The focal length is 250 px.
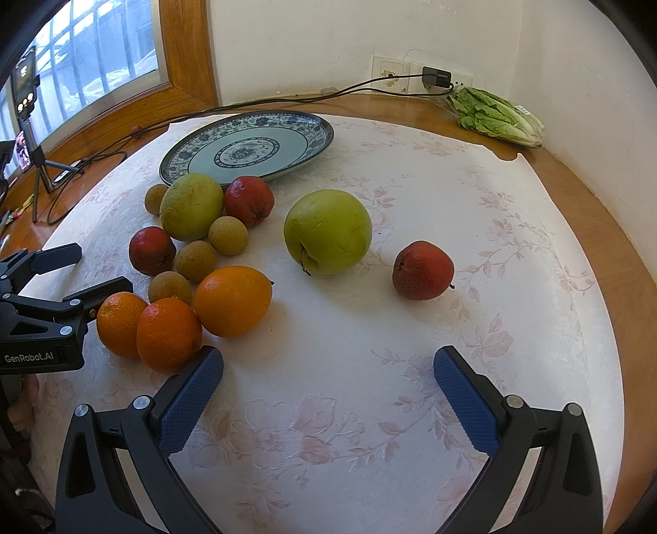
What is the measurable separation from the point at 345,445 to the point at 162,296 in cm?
11.2

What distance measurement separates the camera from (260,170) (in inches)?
8.02

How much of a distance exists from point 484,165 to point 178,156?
1.133 ft

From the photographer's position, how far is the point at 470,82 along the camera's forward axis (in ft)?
1.40

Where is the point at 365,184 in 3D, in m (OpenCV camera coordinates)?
(0.028, -0.075, 0.199)

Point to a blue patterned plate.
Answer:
(316, 136)

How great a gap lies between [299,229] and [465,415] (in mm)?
109

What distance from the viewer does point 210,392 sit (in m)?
0.09

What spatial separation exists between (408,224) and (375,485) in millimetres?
158

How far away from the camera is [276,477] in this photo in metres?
0.08

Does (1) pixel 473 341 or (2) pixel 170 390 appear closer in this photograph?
(2) pixel 170 390

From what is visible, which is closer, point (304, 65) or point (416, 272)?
point (416, 272)

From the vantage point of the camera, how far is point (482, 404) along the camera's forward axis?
0.210 feet

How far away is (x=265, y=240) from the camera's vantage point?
0.16m

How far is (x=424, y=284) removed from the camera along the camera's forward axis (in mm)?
118

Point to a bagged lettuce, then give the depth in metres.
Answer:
(499,117), 0.317 metres

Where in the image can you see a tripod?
(39, 157)

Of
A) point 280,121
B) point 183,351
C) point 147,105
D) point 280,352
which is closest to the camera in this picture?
point 183,351

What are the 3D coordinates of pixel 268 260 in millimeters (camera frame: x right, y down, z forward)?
(-38, -9, 148)

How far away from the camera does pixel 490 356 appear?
0.11m
